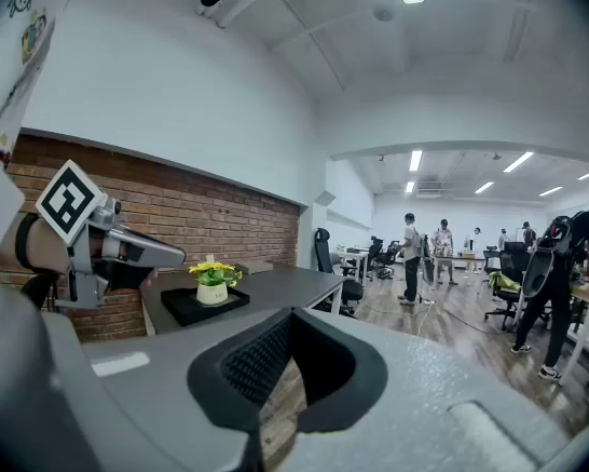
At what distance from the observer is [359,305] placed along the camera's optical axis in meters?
2.288

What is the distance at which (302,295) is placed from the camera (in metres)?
0.809

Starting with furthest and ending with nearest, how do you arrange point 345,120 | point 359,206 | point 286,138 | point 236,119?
point 359,206
point 345,120
point 286,138
point 236,119

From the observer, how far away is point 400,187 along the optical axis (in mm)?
4487

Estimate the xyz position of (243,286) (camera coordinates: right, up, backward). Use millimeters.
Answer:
(-277, -277, -848)

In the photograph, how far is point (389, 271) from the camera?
3.857 metres

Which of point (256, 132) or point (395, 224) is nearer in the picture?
point (256, 132)

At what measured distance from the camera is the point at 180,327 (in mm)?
410

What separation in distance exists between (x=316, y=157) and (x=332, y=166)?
0.254 meters

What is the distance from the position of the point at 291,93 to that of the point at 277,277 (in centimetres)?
195.7

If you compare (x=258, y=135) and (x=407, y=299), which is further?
(x=407, y=299)

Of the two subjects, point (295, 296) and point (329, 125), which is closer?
point (295, 296)

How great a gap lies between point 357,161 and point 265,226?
10.124 feet

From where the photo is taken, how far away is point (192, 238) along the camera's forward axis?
100.0cm

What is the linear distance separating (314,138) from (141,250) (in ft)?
7.501

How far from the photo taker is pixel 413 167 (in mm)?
3107

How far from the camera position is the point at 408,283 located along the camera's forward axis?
89.08 inches

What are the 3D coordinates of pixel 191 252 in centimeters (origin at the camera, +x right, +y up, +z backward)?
(-69.7, -11.5, -99.9)

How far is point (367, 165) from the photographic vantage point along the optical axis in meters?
3.641

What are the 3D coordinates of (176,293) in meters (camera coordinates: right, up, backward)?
(-0.488, -0.243, -0.575)

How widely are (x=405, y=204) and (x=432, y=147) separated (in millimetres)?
3770

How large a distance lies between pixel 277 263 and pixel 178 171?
116.0 centimetres

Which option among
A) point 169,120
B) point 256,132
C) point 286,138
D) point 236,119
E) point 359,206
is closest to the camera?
point 169,120
